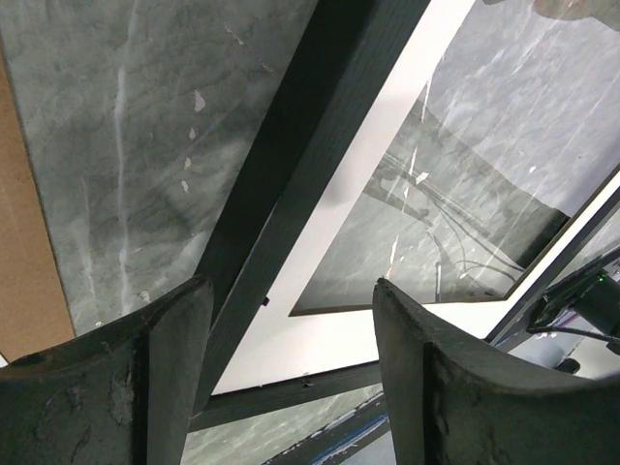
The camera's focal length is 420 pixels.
What's the camera-distance offset of point [437, 281] beyond point [81, 293]? Tell me briefly.
Answer:
Approximately 16.2 centimetres.
How far are point [437, 281] and point [496, 357] from each other? Tell me briefly.
Answer:
About 24.0 centimetres, straight-line.
Kindly provide the distance between point [337, 292] and point [469, 414]. Tell me briefly.
Answer:
18.3 centimetres or so.
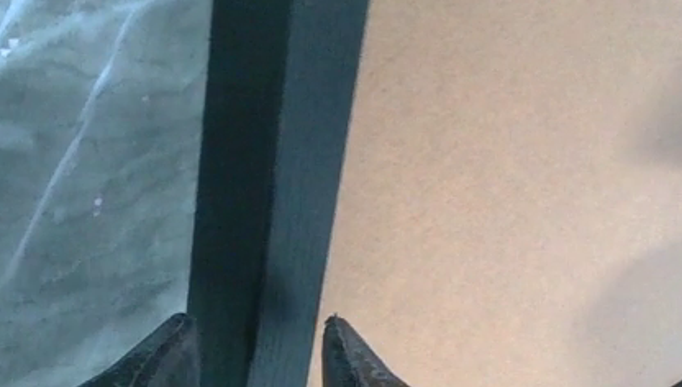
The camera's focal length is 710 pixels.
What's the camera-distance offset of point [405, 271] beyond point [282, 307]? Tell me briefly.
Answer:
Approximately 5.0 centimetres.
How far are point [663, 364] and point [282, 307] from each other? Tell me briefly.
Answer:
About 31.7 centimetres, straight-line.
Kindly provide the distance between point [405, 271] and point [266, 305]. Tell me briefly.
Answer:
6.5 centimetres or so.
